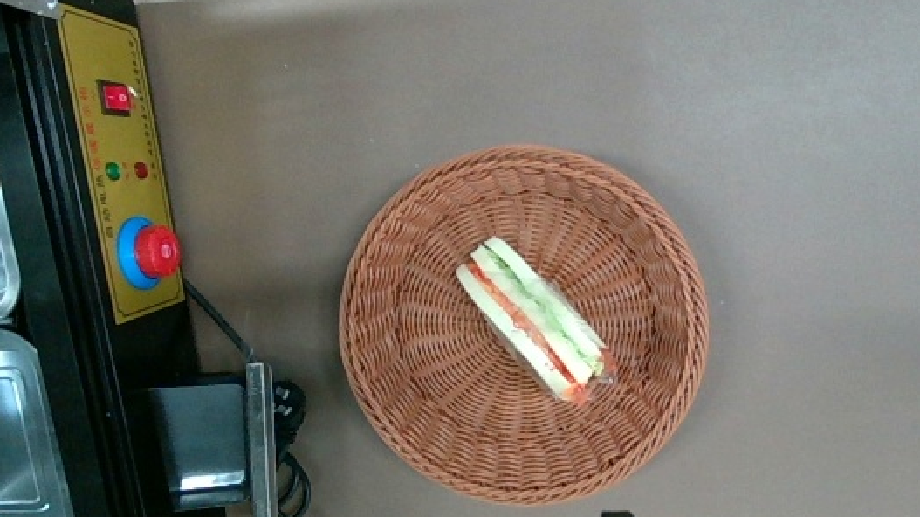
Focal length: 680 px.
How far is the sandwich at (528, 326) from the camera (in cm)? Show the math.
Actual size ≈ 5.1 cm
Edge pixels: (509, 343), (562, 297)
Size in the image = √((562 - 509)² + (343 - 297)²) = 70 px
Distance from the camera = focal length × actual size / size in the image = 680 × 5.1 / 70 = 49.5 cm
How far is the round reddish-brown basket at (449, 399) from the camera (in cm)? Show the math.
Actual size ≈ 29.0 cm
Edge pixels: (341, 324), (707, 324)
Size in the image = 707 - 341 = 366 px
Distance from the camera = focal length × actual size / size in the image = 680 × 29.0 / 366 = 53.9 cm
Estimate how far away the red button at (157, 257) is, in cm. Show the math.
Actual size ≈ 4.0 cm
Edge pixels: (157, 226), (157, 276)
Size in the image = 276 - 226 = 50 px
Distance from the camera = focal length × actual size / size in the image = 680 × 4.0 / 50 = 54.4 cm
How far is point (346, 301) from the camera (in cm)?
54.2
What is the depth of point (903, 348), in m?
0.568
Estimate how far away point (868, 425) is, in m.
0.583
